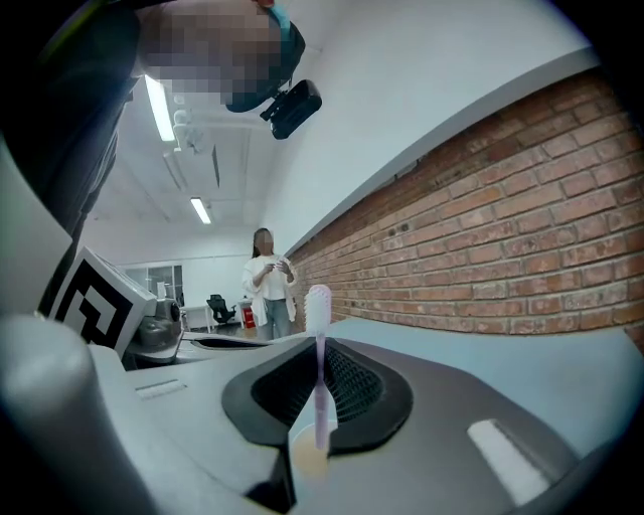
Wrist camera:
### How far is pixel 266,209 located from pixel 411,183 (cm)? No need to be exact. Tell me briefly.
Around 299 cm, point to point.

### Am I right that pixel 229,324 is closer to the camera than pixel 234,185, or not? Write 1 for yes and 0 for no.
0

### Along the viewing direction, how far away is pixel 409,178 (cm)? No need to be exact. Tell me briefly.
53 cm.

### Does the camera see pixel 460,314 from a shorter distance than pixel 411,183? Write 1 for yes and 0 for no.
1

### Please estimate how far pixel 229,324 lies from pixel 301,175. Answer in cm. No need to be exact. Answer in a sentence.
It's about 399 cm.

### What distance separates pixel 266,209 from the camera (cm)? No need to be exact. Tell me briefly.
Close to 299 cm.

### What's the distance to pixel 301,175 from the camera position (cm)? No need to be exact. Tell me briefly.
Depth: 119 cm.

